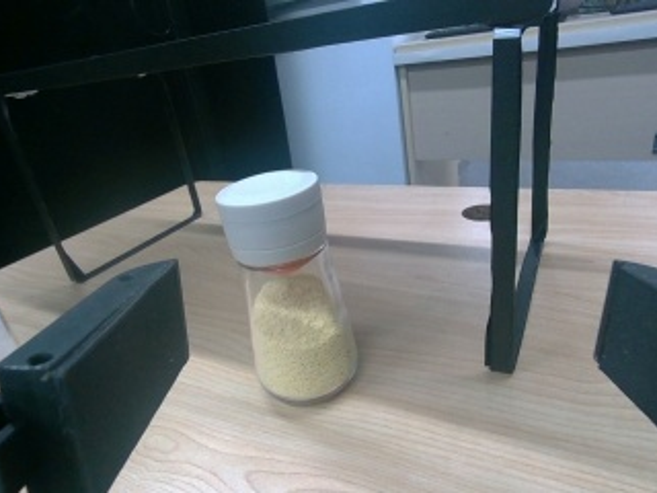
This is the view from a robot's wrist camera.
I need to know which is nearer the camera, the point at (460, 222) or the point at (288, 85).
point at (460, 222)
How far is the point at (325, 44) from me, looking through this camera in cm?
28
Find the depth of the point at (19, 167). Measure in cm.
50
